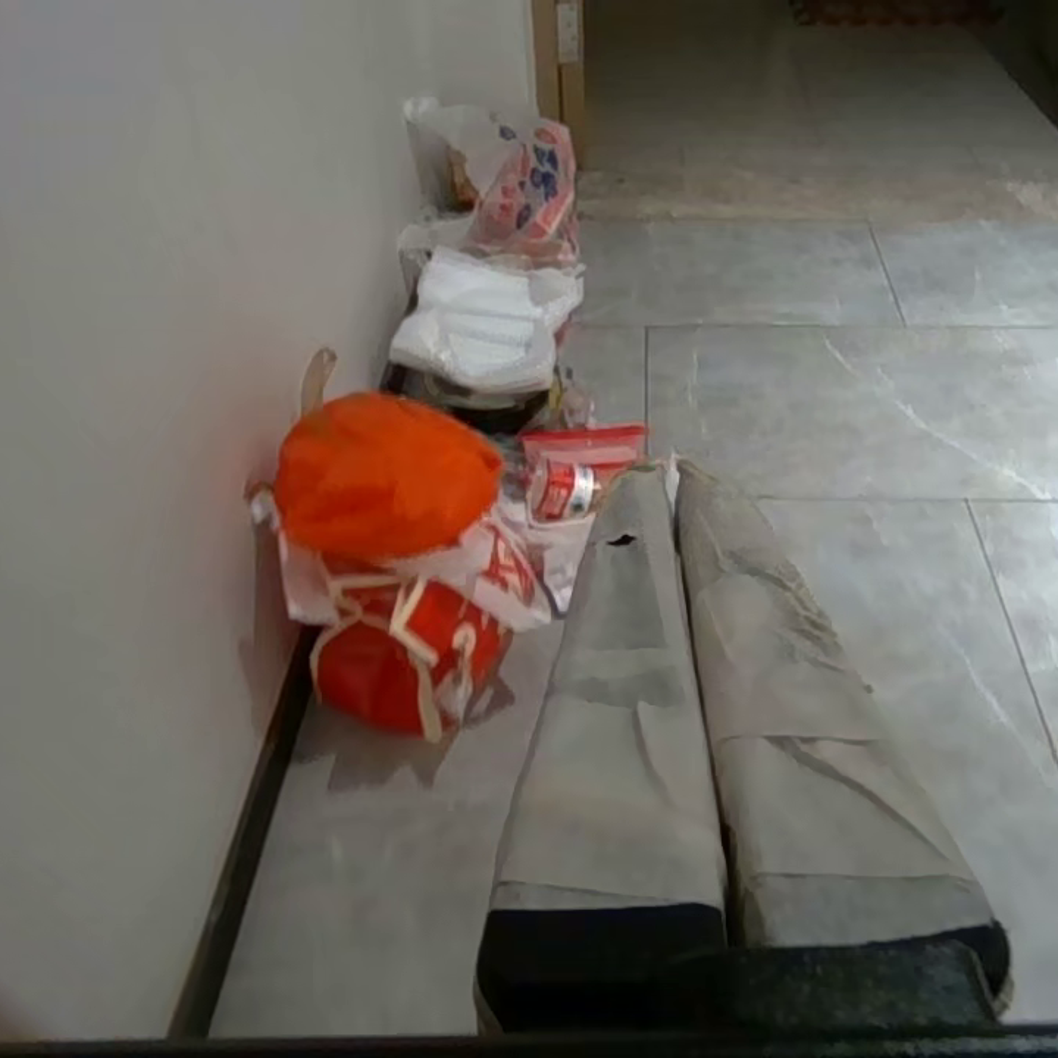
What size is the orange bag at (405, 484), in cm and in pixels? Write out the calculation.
Real size ≈ 19.0 cm
Opposite edges: (280, 458), (491, 503)
Size in pixels = √((491 - 280)² + (503 - 458)²) = 216 px
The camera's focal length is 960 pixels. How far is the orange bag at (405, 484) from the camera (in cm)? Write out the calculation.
Depth = focal length · real size / size in pixels = 960 · 19.0 / 216 = 84.4 cm
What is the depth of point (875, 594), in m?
1.095
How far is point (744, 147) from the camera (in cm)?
201.3
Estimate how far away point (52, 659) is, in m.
0.573
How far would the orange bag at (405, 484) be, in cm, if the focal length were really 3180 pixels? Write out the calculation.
Depth = focal length · real size / size in pixels = 3180 · 19.0 / 216 = 279.7 cm
